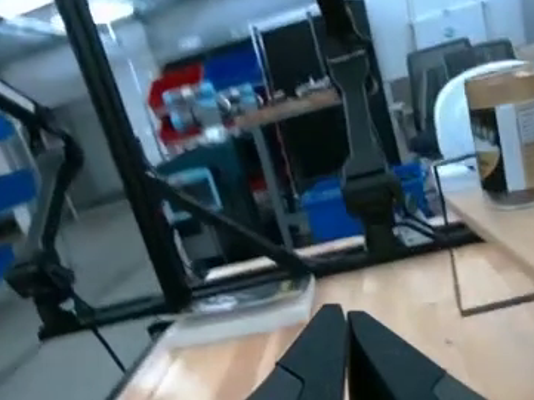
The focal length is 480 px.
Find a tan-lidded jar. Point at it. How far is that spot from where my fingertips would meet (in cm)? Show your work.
Where the fingertips would meet: at (348, 330), depth ≈ 10.9 cm
Tan-lidded jar: at (503, 92), depth ≈ 37.0 cm
Ahead = object depth − fingertip depth = 37.0 − 10.9 = 26.1 cm
Right of the fingertips ≈ 14.5 cm
Down from the fingertips ≈ -13.9 cm
Distance = √(ahead² + right² + down²) = √(26.1² + 14.5² + (-13.9)²) = 32.9 cm
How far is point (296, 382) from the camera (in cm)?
7.0
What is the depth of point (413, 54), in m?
3.523
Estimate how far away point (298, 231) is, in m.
2.976
